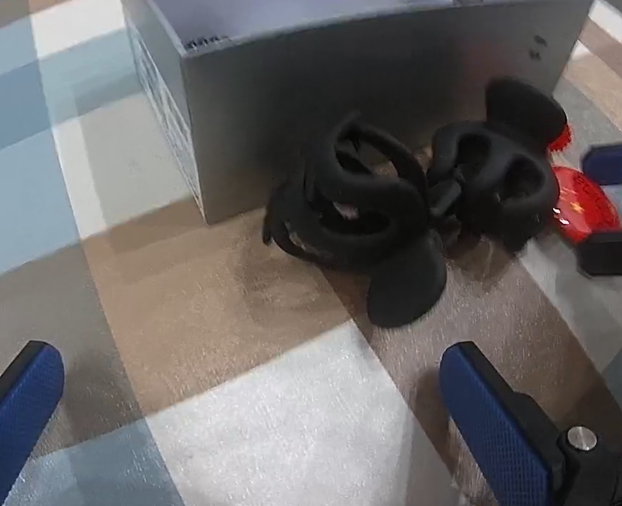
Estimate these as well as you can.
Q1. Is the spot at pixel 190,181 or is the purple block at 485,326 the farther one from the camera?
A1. I can't answer that: there isn't a purple block in the photo.

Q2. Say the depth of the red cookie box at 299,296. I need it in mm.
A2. This photo doesn't show any red cookie box.

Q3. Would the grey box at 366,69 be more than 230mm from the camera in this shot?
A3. No

